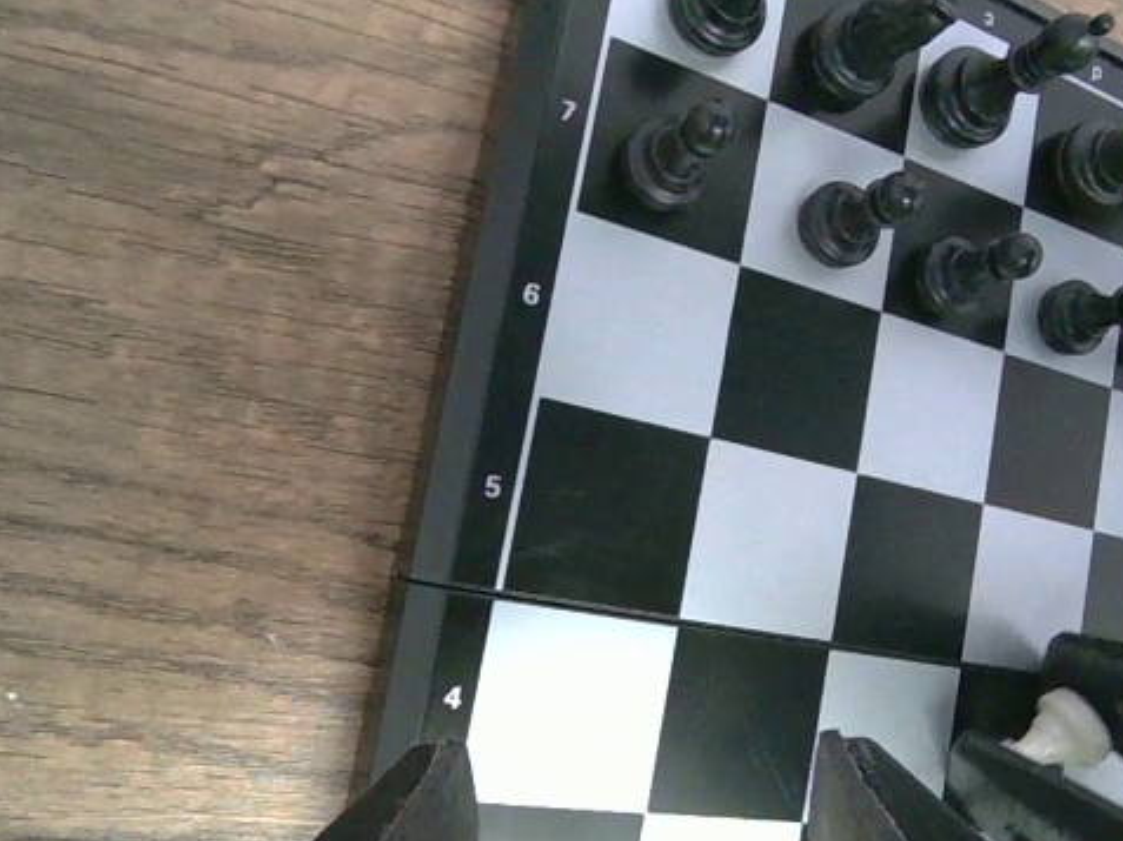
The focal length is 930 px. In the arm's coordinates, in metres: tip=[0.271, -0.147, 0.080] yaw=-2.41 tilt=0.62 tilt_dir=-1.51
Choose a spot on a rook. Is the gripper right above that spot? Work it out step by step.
Rook: pixel (716, 1)
Spot straight below the gripper: (502, 692)
Error right in the image ≈ 0.035 m
Error up in the image ≈ 0.115 m
Image right, in the arm's axes = (cos(yaw), sin(yaw)) = (cos(-2.41), sin(-2.41)) = (-0.744, -0.668)
Image up, in the arm's axes = (-sin(yaw), cos(yaw)) = (0.668, -0.744)
Move = error right · image right + error up · image up = 0.035 · (-0.744, -0.668) + 0.115 · (0.668, -0.744) = (0.051, -0.109) m
Target = tip + move = (0.271, -0.147) + (0.051, -0.109) = (0.322, -0.256) m
Length of the move = √(0.051² + (-0.109)²) = 0.120 m
Lined up (within 0.02 m)? 0.120 ≥ 0.02, so no
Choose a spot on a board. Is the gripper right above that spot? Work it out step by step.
Board: pixel (749, 507)
Spot straight below the gripper: (502, 692)
Error right in the image ≈ 0.045 m
Error up in the image ≈ 0.029 m
Image right, in the arm's axes = (cos(yaw), sin(yaw)) = (cos(-2.41), sin(-2.41)) = (-0.744, -0.668)
Image up, in the arm's axes = (-sin(yaw), cos(yaw)) = (0.668, -0.744)
Move = error right · image right + error up · image up = 0.045 · (-0.744, -0.668) + 0.029 · (0.668, -0.744) = (-0.014, -0.052) m
Target = tip + move = (0.271, -0.147) + (-0.014, -0.052) = (0.257, -0.199) m
Length of the move = √((-0.014)² + (-0.052)²) = 0.054 m
Lined up (within 0.02 m)? 0.054 ≥ 0.02, so no
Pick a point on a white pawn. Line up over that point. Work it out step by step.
White pawn: pixel (1067, 733)
Spot straight below the gripper: (502, 692)
Error right in the image ≈ 0.110 m
Error up in the image ≈ -0.017 m
Image right, in the arm's axes = (cos(yaw), sin(yaw)) = (cos(-2.41), sin(-2.41)) = (-0.744, -0.668)
Image up, in the arm's axes = (-sin(yaw), cos(yaw)) = (0.668, -0.744)
Move = error right · image right + error up · image up = 0.110 · (-0.744, -0.668) + (-0.017) · (0.668, -0.744) = (-0.093, -0.061) m
Target = tip + move = (0.271, -0.147) + (-0.093, -0.061) = (0.178, -0.208) m
Length of the move = √((-0.093)² + (-0.061)²) = 0.111 m
Lined up already (within 0.02 m)? 0.111 ≥ 0.02, so no
